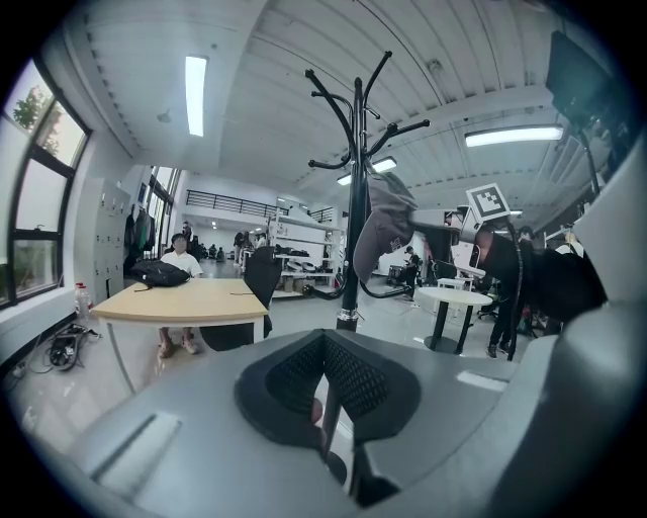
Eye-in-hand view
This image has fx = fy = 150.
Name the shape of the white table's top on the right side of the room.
Round
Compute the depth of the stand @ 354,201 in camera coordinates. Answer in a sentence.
The stand @ 354,201 sits 0.33 m from the camera.
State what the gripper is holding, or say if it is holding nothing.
Nothing visible
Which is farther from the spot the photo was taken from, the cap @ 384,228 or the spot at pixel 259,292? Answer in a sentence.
Seen from the camera, of the cap @ 384,228 and the spot at pixel 259,292 the further one is the spot at pixel 259,292.
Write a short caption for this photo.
Cap on a coat rack in a busy workspace
